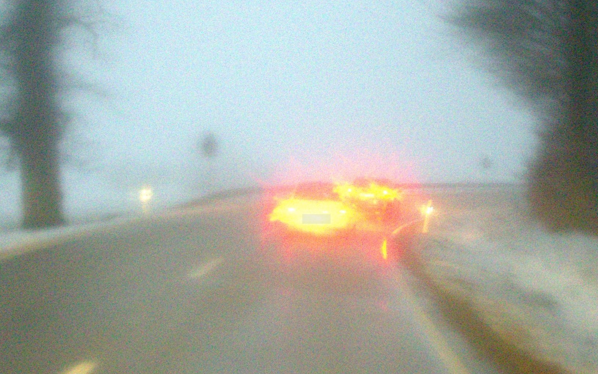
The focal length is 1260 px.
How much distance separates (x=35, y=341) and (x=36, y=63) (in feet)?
89.2

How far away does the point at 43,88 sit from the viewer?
37.2 m

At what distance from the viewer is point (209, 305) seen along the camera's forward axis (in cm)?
1478

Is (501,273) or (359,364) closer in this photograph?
(359,364)

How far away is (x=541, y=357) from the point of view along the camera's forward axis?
1102 centimetres

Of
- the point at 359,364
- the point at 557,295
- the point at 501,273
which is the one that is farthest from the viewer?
the point at 501,273

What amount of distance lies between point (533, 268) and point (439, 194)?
44.6ft

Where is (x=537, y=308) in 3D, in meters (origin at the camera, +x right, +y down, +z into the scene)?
(3.06, 1.54, 16.11)

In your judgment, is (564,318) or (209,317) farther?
(564,318)

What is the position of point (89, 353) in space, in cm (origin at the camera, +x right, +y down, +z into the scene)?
(-176, 139, 1054)

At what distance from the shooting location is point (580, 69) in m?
34.3

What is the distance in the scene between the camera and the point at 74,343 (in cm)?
1104

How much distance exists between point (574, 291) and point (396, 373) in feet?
31.0

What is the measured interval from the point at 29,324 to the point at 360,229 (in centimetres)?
1753

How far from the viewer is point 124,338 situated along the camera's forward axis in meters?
11.5

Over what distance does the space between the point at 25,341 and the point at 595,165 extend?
72.2ft

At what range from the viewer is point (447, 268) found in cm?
2215

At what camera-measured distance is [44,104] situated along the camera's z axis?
37.2 meters

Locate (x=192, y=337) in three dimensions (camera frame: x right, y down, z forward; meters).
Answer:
(-1.00, 1.40, 11.85)

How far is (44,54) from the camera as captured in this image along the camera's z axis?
123ft

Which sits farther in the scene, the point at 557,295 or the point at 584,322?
the point at 557,295

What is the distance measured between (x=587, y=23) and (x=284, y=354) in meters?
25.4

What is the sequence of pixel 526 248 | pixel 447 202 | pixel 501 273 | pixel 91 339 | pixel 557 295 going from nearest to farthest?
1. pixel 91 339
2. pixel 557 295
3. pixel 501 273
4. pixel 526 248
5. pixel 447 202
